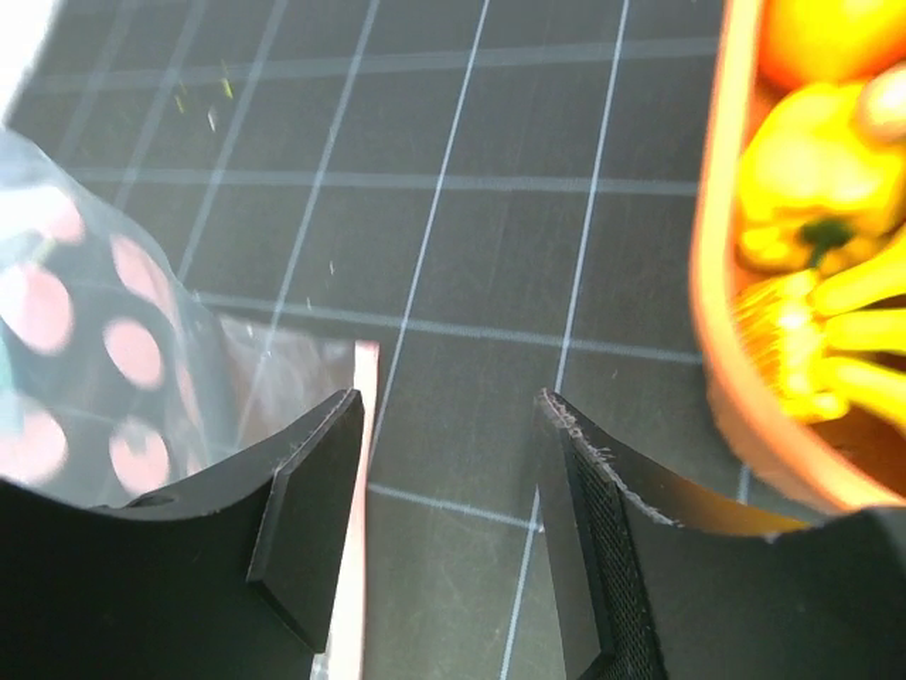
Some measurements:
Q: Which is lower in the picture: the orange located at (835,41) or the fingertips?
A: The fingertips.
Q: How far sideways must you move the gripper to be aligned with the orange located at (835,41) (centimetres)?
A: Right: 17.6 cm.
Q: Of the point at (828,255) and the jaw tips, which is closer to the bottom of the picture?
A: The jaw tips.
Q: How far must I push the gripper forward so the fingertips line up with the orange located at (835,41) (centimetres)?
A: 18.4 cm.
